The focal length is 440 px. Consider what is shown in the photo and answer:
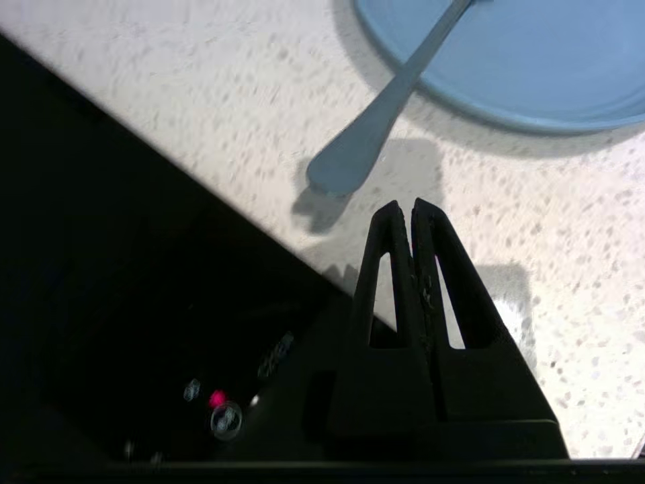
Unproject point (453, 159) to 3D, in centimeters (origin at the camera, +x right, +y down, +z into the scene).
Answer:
(5.8, -3.7, 19.0)

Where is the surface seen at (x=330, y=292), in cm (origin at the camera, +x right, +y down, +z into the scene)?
(0.3, 2.2, 18.6)

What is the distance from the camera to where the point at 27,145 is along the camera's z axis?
0.720ft

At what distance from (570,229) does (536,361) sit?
0.06 meters

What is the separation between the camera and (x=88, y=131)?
22.0cm

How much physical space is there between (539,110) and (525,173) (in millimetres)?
29

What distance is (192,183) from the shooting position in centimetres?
20.7

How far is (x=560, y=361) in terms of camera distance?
0.539 feet

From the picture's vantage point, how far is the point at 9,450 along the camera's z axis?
181 mm

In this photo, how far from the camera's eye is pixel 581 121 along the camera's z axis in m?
0.18

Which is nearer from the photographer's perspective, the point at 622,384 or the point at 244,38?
the point at 622,384

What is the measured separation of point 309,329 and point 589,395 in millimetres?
115

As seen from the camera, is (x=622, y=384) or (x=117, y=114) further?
(x=117, y=114)

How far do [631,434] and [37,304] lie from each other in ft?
0.82

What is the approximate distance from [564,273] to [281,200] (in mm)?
125

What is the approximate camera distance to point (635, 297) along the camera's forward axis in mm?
169

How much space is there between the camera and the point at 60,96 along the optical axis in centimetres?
22.8

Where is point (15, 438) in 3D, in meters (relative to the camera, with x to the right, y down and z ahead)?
(-0.122, 0.078, 0.182)

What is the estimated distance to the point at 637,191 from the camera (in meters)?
0.18

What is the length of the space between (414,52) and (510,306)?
0.12 metres
